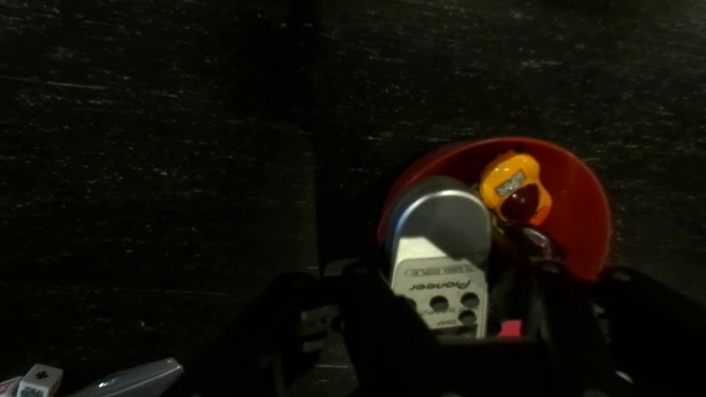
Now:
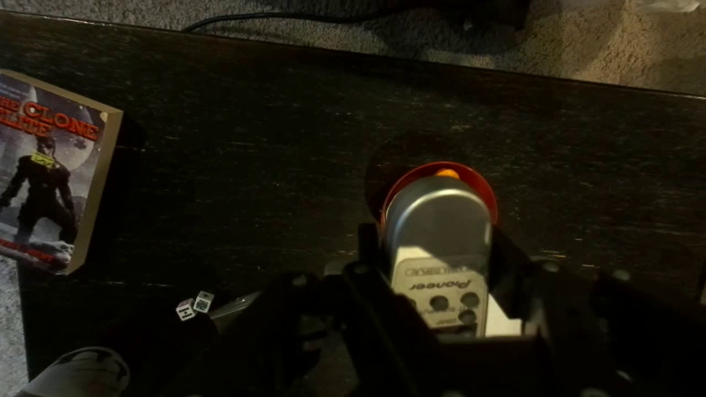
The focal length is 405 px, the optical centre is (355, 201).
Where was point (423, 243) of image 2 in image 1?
moved
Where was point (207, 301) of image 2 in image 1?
[42, 388]
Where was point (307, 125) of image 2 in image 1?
[218, 50]
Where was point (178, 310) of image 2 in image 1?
out of view
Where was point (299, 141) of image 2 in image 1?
[203, 84]
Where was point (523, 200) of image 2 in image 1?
[633, 207]
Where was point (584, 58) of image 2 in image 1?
out of view
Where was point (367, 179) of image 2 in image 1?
[345, 165]
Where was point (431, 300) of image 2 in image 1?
moved
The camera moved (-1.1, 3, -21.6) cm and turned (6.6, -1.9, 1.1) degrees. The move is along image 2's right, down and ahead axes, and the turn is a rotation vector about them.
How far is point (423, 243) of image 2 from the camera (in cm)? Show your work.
Same point in image 1: it moved, so can't triangulate
Depth ≈ 14.3 cm
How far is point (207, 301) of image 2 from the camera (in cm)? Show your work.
Same point in image 1: (42, 388)
Lens distortion: small
With the camera's turn undone = (42, 388) rotated by (-6.6, 1.9, -1.1) degrees = (48, 449)
Shift in x = 48 - 207 = -159 px
Pixels from centre = 48 - 355 = -307 px
Depth = (focal length * move right - pixels from centre * move ahead) / shift = (405 * (-1.1) - (-307) * (-21.6)) / (-159) = (-445.5 - 6631.2) / (-159) = -7076.7 / (-159) = 44.5 cm
